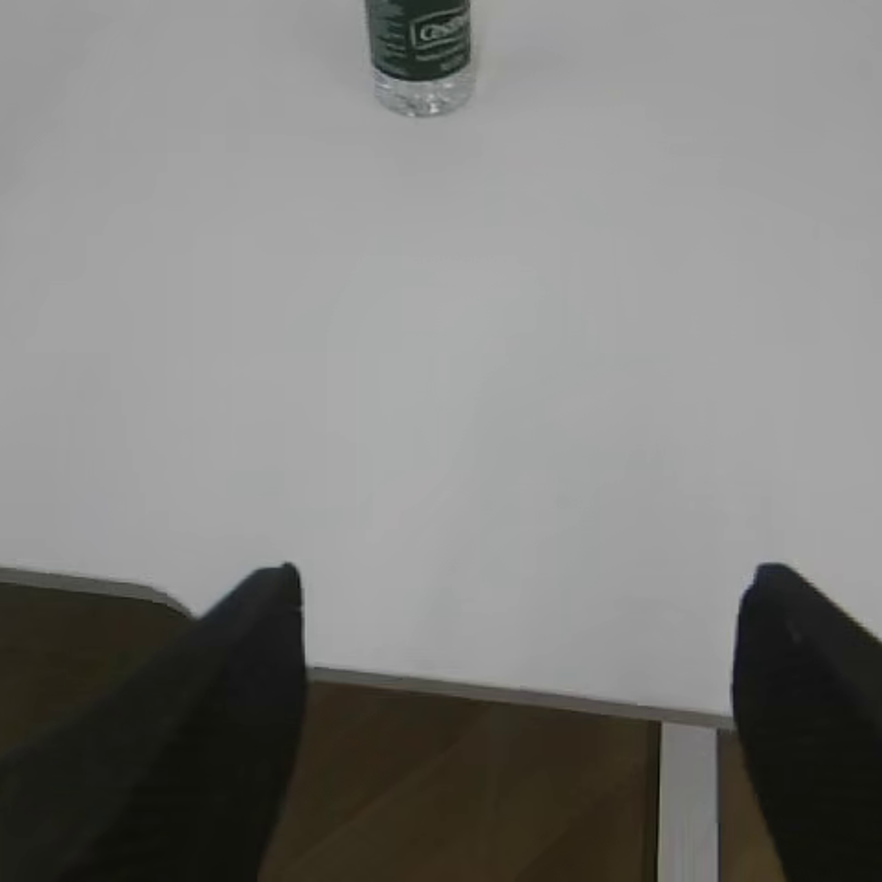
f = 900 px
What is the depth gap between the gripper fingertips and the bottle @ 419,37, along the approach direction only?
Approximately 43.6 cm.
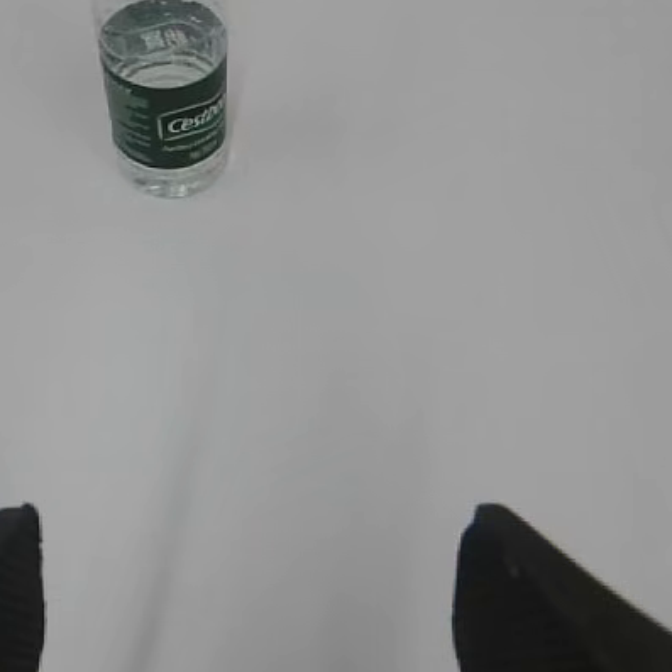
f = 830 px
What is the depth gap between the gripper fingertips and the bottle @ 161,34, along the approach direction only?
Approximately 29.4 cm.
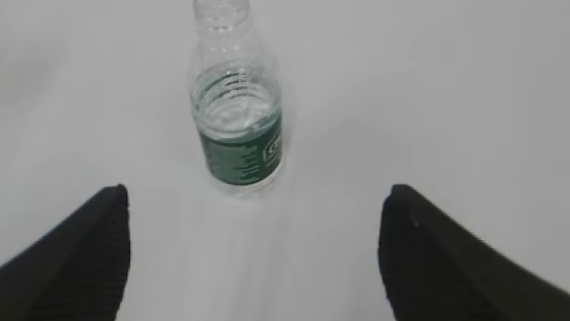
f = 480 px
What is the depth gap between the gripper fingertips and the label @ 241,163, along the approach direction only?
Approximately 18.2 cm.
